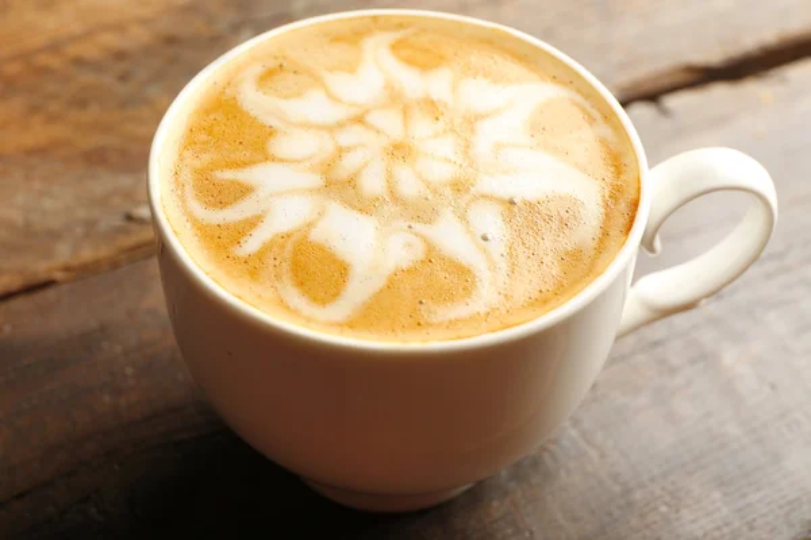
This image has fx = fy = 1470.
Prompt: Looking at this photo, is the cup rim or the cup handle farther from where the picture was taken?
Response: the cup handle

Prompt: What's the distance to the cup base from the camera position in inches? No need to be exact.
Response: 12in

Prompt: how far behind the white ceramic cup at column 457, row 382, depth-wise, is the surface at column 18, row 354 in inches? No need to be exact.
Response: 3in

Prompt: Please tell me the depth of the surface at column 81, row 159 as seen from the camera. Answer in inches. No need to be exact.
Response: 16in

